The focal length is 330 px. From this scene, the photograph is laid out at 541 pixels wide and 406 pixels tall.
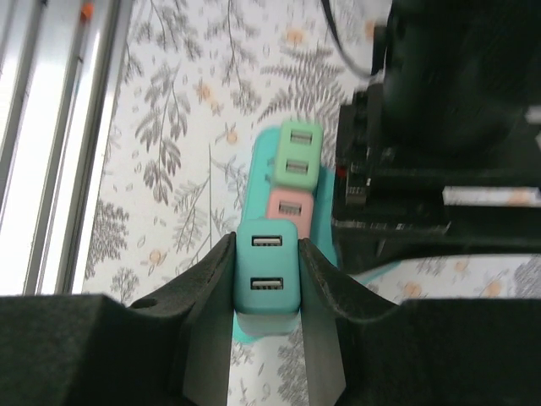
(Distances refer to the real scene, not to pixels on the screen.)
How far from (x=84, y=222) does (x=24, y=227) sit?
3.7 centimetres

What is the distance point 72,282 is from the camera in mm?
225

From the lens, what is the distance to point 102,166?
0.239 metres

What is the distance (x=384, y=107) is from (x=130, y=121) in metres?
0.183

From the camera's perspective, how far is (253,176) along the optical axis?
23.6 centimetres

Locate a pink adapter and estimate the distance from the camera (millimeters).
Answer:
(287, 207), 187 millimeters

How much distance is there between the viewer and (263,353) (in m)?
0.249

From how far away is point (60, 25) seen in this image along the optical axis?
0.800 ft

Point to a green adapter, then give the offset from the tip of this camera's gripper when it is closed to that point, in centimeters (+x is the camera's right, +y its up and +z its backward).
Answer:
(300, 152), offset (1.8, 4.7, -4.0)

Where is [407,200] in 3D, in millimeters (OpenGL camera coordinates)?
(62, 1, -152)

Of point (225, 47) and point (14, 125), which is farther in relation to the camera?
point (225, 47)

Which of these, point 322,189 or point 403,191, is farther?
point 322,189

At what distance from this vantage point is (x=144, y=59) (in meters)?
0.255

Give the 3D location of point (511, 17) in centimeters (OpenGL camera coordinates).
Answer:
(7.1, 5.5, -9.8)

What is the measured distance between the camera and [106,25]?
9.91 inches

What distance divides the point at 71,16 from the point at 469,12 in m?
0.269

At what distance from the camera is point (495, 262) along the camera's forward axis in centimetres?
31.1

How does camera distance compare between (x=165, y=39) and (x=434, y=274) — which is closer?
(x=165, y=39)

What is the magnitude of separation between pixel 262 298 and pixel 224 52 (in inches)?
8.76
